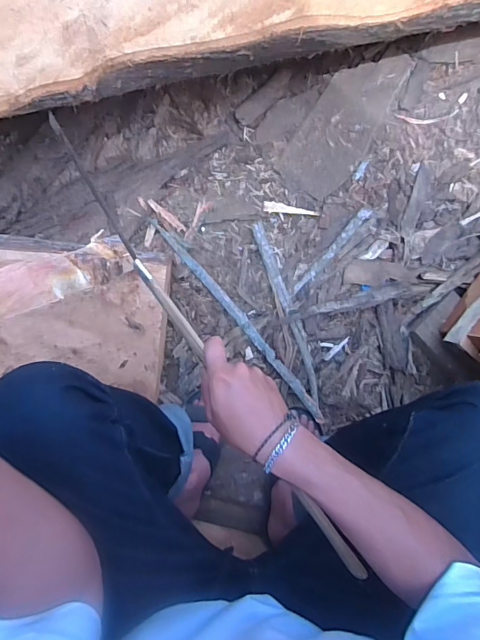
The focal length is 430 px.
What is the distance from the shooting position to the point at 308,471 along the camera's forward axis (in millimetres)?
411

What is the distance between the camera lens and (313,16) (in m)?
0.668

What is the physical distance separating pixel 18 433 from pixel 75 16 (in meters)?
0.568

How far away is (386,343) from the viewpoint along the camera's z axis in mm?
930

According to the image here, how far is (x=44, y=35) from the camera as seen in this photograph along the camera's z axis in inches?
23.32

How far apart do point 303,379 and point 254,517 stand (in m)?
0.302

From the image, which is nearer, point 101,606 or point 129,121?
point 101,606

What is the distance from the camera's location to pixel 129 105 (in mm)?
900

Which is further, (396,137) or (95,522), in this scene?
(396,137)

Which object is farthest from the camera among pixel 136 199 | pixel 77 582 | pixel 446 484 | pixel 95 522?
pixel 136 199

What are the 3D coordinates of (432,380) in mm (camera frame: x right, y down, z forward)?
(427, 134, 945)

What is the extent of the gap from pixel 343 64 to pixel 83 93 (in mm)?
577

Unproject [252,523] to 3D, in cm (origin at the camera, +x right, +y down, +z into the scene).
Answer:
(2.6, 40.1, 84.0)

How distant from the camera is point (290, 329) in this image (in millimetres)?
942

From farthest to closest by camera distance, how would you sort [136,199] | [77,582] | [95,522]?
[136,199] → [95,522] → [77,582]

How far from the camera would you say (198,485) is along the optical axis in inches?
28.78

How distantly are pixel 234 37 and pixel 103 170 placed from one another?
38.8 centimetres

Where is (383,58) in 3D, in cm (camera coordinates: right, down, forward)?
(30.7, -56.2, 91.3)

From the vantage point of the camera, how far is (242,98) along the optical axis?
0.924 meters

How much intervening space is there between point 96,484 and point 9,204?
699 mm

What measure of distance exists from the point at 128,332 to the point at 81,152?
0.423 metres

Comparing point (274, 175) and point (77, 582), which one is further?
point (274, 175)

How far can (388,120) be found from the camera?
91.8 centimetres
